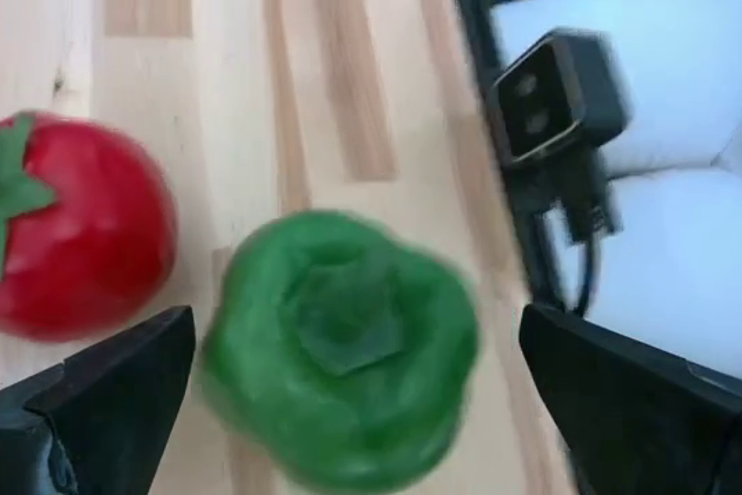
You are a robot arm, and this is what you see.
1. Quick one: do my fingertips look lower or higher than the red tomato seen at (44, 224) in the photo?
The fingertips are lower in the photo.
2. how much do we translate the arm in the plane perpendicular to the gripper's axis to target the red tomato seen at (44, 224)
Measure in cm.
7.8 centimetres to the left and 2.3 centimetres up, roughly.
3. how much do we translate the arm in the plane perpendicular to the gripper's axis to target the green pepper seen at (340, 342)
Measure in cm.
0.4 centimetres to the left and 1.0 centimetres down, roughly.
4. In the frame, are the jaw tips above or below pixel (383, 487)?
The jaw tips appear above pixel (383, 487) in the frame.
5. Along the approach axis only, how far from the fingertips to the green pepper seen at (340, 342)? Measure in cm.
Approx. 1.1 centimetres.
